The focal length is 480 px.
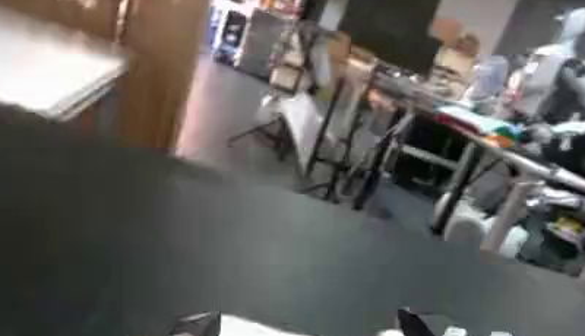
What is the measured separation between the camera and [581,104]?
9.292ft

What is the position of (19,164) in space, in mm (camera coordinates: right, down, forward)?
(-237, -3, 418)

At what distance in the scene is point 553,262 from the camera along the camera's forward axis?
315.4cm

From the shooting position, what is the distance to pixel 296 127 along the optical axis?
3338 millimetres

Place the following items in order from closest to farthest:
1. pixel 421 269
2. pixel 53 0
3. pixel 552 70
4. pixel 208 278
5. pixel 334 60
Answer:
1. pixel 208 278
2. pixel 421 269
3. pixel 53 0
4. pixel 552 70
5. pixel 334 60

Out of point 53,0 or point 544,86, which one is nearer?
point 53,0

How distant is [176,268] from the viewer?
0.36 m

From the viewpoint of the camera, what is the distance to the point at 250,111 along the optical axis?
4656mm

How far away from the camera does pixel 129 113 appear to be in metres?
1.07

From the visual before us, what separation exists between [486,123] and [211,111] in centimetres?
266.8

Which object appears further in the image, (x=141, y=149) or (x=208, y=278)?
(x=141, y=149)

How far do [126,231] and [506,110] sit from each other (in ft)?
10.01

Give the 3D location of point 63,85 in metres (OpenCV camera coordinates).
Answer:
(-0.324, -0.116, 0.690)

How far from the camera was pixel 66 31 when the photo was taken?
103.5 cm

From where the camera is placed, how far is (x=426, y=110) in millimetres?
2182

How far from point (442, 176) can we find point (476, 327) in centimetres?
403.4

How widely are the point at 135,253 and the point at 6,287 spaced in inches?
3.71

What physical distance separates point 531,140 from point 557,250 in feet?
2.99

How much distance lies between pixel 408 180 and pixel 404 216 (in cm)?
107.5

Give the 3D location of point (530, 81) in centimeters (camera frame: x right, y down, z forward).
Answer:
(142.0, -51.5, 293.2)

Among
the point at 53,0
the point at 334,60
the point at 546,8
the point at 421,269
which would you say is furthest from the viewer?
the point at 546,8

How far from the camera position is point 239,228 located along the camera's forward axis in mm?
448

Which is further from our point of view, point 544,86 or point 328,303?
point 544,86
